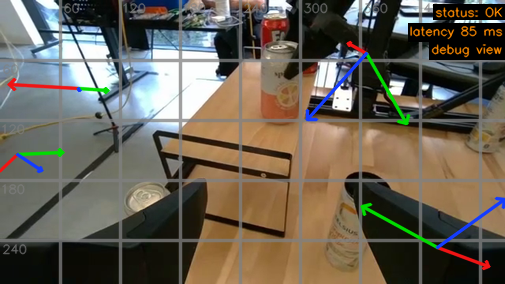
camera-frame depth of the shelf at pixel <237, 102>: 497 mm
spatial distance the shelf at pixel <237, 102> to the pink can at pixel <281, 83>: 141 mm
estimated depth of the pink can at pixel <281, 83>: 377 mm
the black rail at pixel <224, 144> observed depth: 345 mm
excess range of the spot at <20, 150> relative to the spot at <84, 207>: 470 mm
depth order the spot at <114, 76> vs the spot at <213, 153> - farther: the spot at <114, 76>
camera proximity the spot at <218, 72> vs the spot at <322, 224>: the spot at <322, 224>
